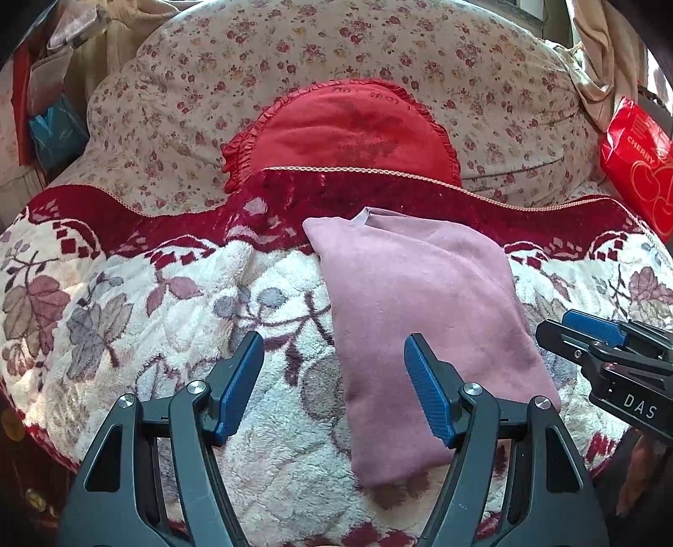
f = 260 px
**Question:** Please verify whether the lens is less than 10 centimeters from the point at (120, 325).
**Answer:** no

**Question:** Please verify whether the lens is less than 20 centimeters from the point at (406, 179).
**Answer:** no

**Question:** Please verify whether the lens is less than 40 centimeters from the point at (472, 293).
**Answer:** yes

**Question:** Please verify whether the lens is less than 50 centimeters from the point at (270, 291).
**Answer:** yes

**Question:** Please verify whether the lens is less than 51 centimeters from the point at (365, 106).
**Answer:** yes

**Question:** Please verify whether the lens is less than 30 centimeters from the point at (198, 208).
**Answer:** no

